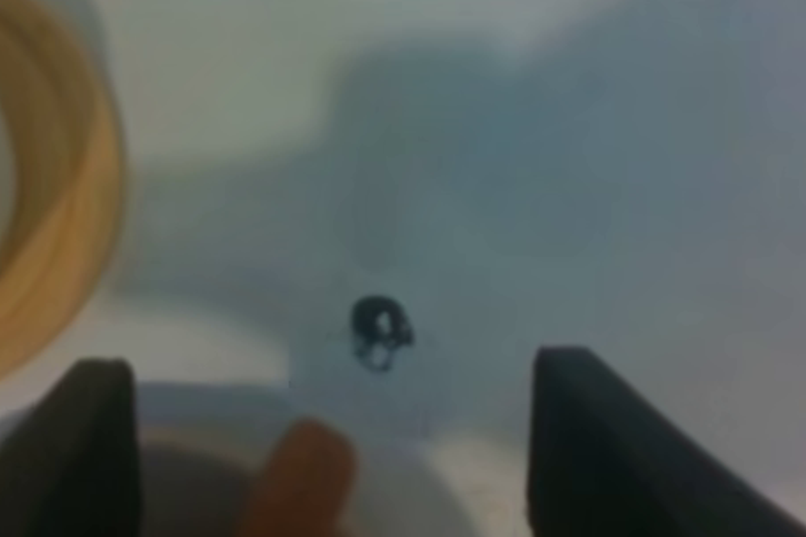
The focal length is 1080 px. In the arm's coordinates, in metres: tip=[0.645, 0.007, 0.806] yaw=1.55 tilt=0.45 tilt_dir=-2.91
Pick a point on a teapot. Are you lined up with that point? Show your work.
Teapot: at (307, 486)
Going straight down, the gripper lands at: (333, 332)
Error right in the image ≈ -0.004 m
Error up in the image ≈ -0.022 m
Image right, in the arm's axes = (cos(yaw), sin(yaw)) = (cos(1.55), sin(1.55)) = (0.021, 1.000)
Image up, in the arm's axes = (-sin(yaw), cos(yaw)) = (-1.000, 0.021)
Move = error right × image right + error up × image up = -0.004 × (0.021, 1.000) + (-0.022) × (-1.000, 0.021) = (0.022, -0.004) m
Goal = tip + move = (0.645, 0.007) + (0.022, -0.004) = (0.667, 0.003) m
Length of the move = √(0.022² + (-0.004)²) = 0.022 m
Lined up (within 0.02 m)? 0.022 ≥ 0.02, so no
